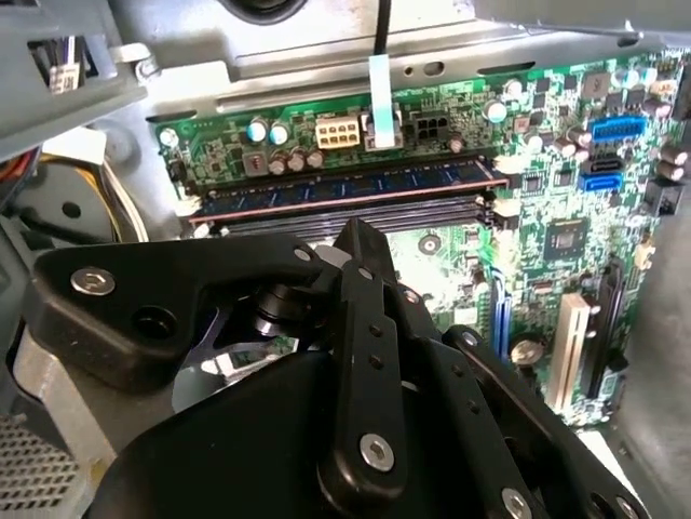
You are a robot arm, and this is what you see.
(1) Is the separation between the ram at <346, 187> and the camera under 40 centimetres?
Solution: yep
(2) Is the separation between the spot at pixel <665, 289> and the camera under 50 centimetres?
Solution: yep
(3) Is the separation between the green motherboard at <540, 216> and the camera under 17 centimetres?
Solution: nope
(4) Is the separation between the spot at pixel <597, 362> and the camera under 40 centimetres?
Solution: yep
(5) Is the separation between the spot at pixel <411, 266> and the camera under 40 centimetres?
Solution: yep
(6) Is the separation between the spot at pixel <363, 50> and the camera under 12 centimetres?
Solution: nope
